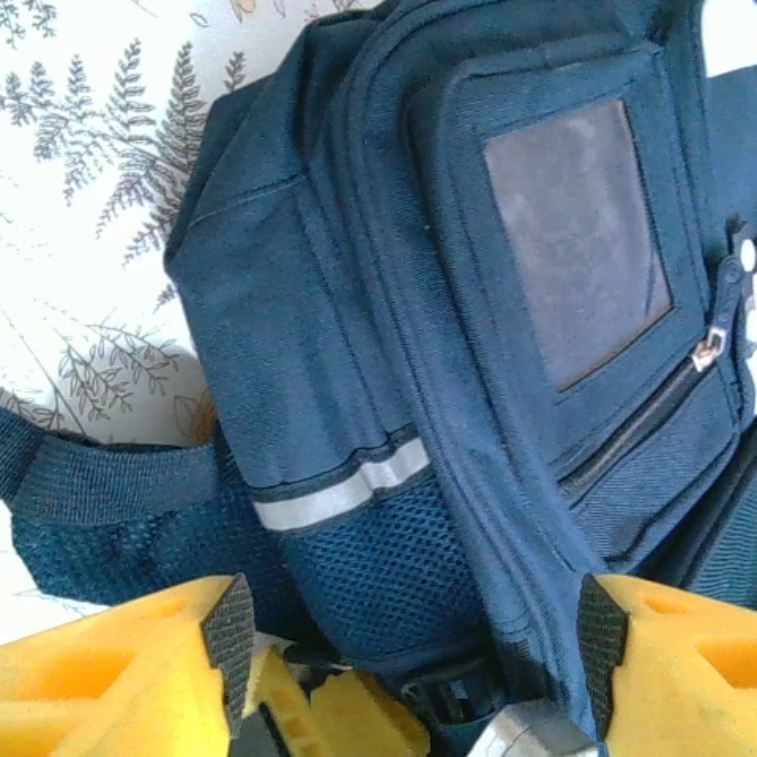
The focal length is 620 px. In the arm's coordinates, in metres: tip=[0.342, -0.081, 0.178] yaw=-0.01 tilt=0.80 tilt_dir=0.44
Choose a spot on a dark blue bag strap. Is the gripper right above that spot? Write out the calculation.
Dark blue bag strap: pixel (49, 477)
Where the gripper would land: (122, 452)
Offset right in the image ≈ -0.019 m
Offset up in the image ≈ -0.006 m
Image right, in the arm's axes = (cos(yaw), sin(yaw)) = (cos(-0.01), sin(-0.01)) = (1.000, -0.010)
Image up, in the arm's axes = (-sin(yaw), cos(yaw)) = (0.010, 1.000)
Move = offset right · image right + offset up · image up = -0.019 · (1.000, -0.010) + (-0.006) · (0.010, 1.000) = (-0.019, -0.006) m
Goal = tip + move = (0.342, -0.081) + (-0.019, -0.006) = (0.323, -0.087) m
Length of the move = √((-0.019)² + (-0.006)²) = 0.01992 m
Lined up (within 0.02 m)? 0.01992 < 0.02, so yes
